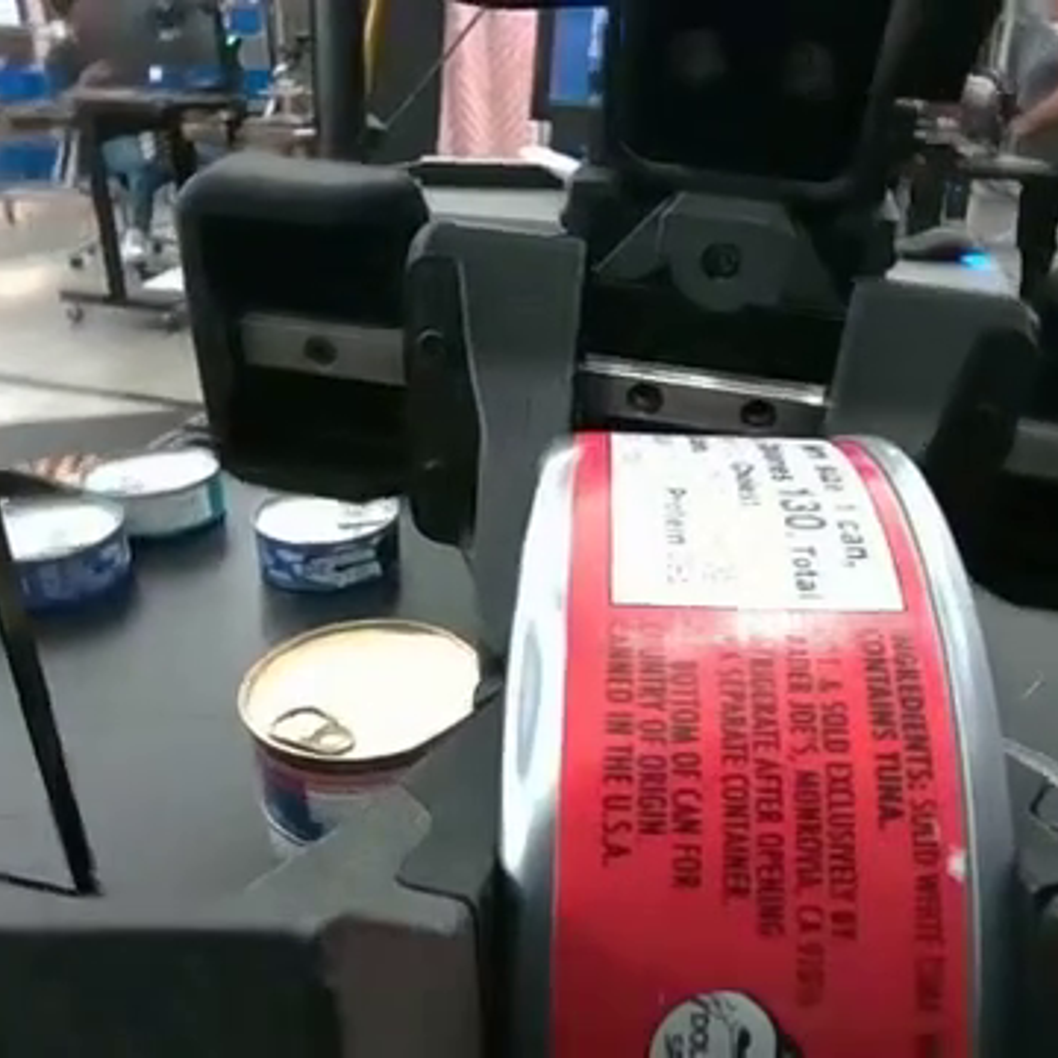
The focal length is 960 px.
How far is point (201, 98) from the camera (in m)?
3.889
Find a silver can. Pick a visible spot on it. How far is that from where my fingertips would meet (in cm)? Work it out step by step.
Where the fingertips would meet: pixel (693, 704), depth ≈ 11.0 cm
Silver can: pixel (756, 824), depth ≈ 6.0 cm
Forward = object depth − fingertip depth = 6.0 − 11.0 = -5.0 cm
Right of the fingertips ≈ 0.0 cm
Down from the fingertips ≈ -0.1 cm
Total distance = √(forward² + right² + down²) = √((-5.0)² + 0.0² + (-0.1)²) = 5.0 cm
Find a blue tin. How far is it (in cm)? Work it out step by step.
Pixel: (324, 539)
Edges: (257, 543), (398, 543)
Apparent size = 398 − 257 = 141 px
Real size ≈ 8.0 cm
Distance from the camera = focal length × real size ÷ apparent size = 960 × 8.0 ÷ 141 = 54.5 cm
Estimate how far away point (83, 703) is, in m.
0.449
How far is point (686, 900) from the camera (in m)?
0.059
